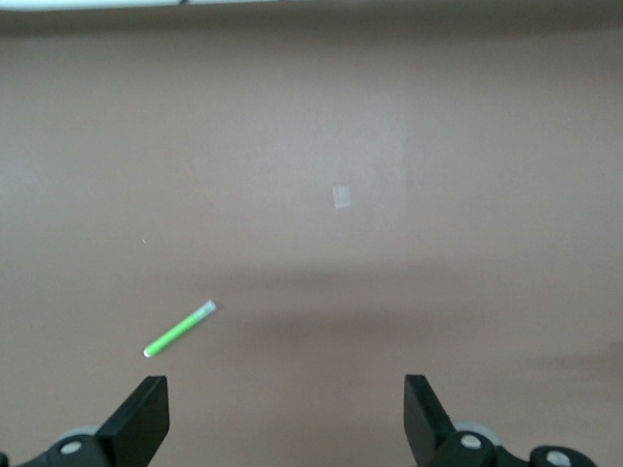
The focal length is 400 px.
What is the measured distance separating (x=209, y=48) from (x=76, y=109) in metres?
0.220

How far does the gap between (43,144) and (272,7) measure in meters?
0.396

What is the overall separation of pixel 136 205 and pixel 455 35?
1.698ft

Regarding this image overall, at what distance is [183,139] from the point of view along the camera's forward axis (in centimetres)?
58.5

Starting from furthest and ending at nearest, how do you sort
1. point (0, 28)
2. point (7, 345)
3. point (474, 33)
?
point (7, 345), point (0, 28), point (474, 33)

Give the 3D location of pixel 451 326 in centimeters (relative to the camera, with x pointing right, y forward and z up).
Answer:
(20.4, 58.3, -13.6)

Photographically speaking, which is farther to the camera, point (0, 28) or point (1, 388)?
point (1, 388)

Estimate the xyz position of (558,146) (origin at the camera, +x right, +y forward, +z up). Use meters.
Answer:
(0.343, 0.554, 0.121)

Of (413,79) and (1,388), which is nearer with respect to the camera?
(413,79)

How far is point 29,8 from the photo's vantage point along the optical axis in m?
0.581

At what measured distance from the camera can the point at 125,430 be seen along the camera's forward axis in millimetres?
117

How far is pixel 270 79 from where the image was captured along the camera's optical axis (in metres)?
0.571

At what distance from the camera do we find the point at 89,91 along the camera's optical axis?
23.15 inches

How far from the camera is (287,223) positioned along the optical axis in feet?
1.923

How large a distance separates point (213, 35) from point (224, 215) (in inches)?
10.16

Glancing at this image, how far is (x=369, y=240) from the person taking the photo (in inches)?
22.86

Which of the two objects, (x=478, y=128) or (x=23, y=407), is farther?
(x=23, y=407)

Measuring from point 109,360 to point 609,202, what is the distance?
77.2 centimetres

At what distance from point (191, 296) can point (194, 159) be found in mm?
204

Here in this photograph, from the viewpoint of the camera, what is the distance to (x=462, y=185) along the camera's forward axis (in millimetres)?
566

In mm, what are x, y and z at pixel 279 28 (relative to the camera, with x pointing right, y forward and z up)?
(-45, 564, 290)

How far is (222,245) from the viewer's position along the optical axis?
59.5cm

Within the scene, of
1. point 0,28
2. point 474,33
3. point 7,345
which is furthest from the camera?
point 7,345
